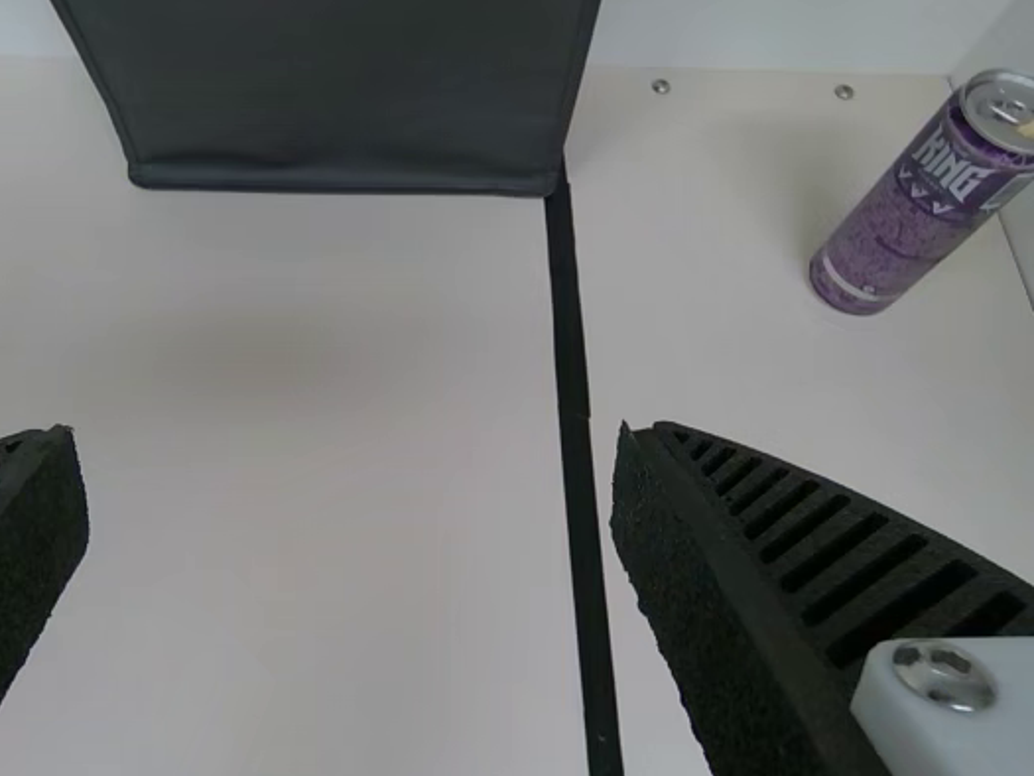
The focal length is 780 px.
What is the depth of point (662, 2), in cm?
54.0
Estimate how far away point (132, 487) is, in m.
0.449
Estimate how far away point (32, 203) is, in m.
0.532
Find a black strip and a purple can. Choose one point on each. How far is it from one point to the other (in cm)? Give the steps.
Black strip: at (578, 438), depth: about 46.5 cm
Purple can: at (908, 221), depth: about 42.4 cm
Gap across the image: about 21.3 cm
Depth gap = 46.5 - 42.4 = 4.1 cm
Total distance = sqrt(gap across the image^2 + depth gap^2) = sqrt(21.3^2 + 4.1^2) = 21.7 cm
